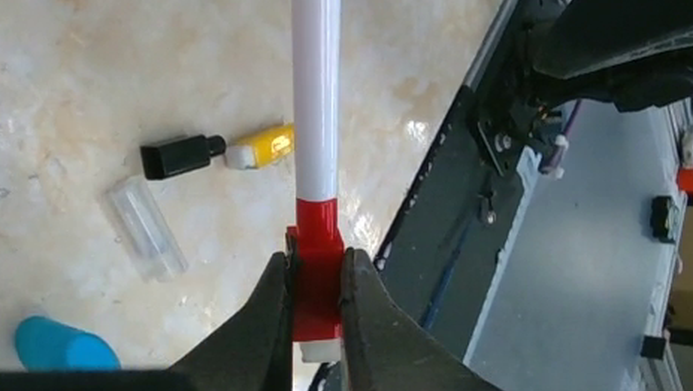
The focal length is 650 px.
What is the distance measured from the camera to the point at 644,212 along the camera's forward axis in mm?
810

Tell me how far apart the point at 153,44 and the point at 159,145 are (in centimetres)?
4.0

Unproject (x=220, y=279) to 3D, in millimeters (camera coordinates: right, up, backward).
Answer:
(-53, -35, -270)

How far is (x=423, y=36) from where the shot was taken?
395mm

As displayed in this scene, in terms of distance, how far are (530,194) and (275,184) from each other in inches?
11.37

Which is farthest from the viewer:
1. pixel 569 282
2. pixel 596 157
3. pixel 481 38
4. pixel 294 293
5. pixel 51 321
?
pixel 596 157

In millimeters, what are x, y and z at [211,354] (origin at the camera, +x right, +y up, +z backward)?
(-19, -22, -88)

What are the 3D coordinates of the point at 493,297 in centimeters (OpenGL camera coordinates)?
(10.5, -7.3, -47.0)

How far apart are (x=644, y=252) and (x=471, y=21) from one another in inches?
19.85

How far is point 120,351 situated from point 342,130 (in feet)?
0.516

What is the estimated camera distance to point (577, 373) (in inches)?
24.51

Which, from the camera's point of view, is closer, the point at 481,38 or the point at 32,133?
the point at 32,133

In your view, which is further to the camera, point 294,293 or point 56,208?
point 56,208

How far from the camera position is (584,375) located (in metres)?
0.639

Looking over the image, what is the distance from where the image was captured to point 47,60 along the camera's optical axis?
0.207 metres

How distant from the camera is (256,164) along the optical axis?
0.882ft

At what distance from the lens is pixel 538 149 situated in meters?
0.492

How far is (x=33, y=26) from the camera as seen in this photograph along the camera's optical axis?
203 millimetres

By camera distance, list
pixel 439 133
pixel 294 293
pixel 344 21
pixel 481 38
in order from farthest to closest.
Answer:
pixel 481 38
pixel 439 133
pixel 344 21
pixel 294 293

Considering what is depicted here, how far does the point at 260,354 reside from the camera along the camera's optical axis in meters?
0.088

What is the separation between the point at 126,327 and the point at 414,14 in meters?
0.250

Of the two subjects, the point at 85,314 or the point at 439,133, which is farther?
the point at 439,133

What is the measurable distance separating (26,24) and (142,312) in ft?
0.359
